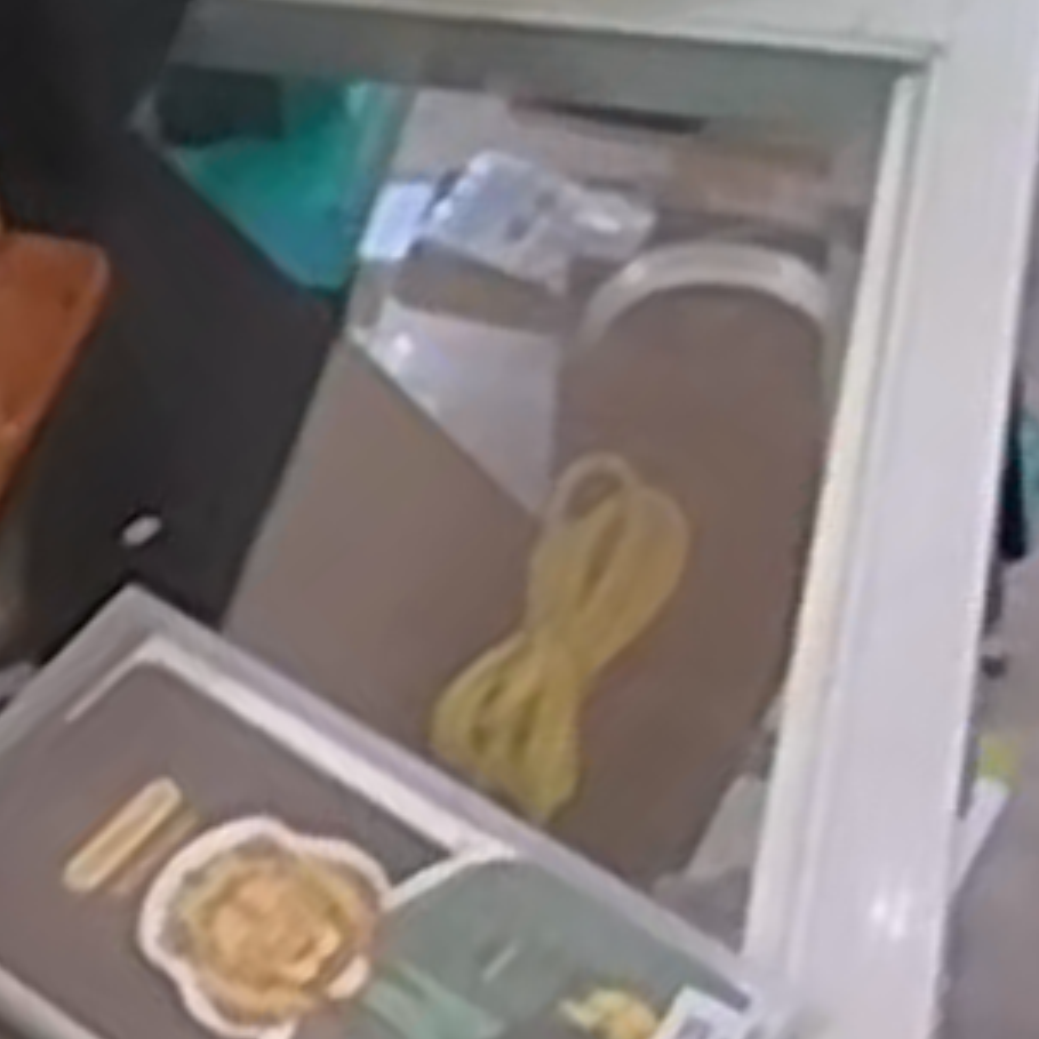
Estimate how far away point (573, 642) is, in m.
0.815
